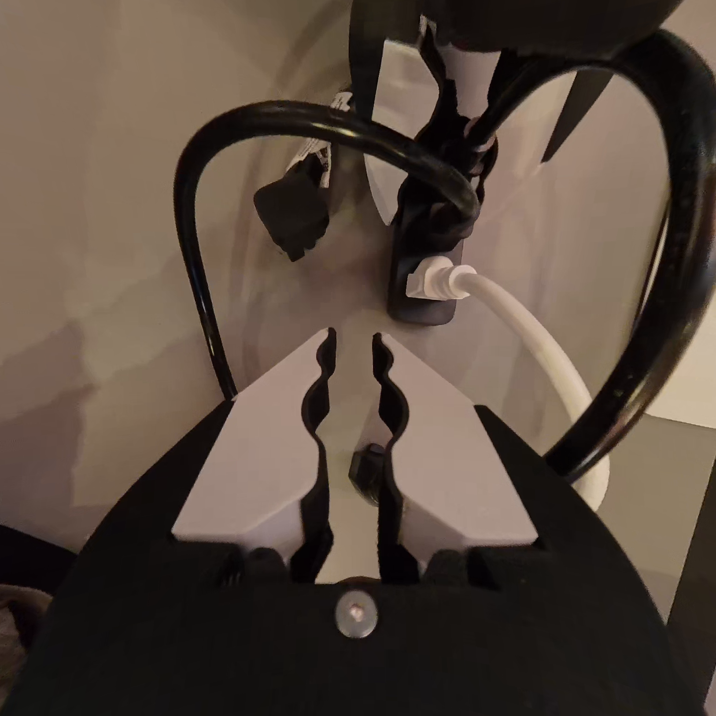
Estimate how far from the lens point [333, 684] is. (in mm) 42 mm
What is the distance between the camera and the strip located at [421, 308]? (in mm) 221 mm
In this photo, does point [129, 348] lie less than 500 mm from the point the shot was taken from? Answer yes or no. yes
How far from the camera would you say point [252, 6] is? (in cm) 22.1 cm
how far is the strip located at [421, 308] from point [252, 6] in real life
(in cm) 20.8 cm
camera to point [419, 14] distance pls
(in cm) 13.2 cm
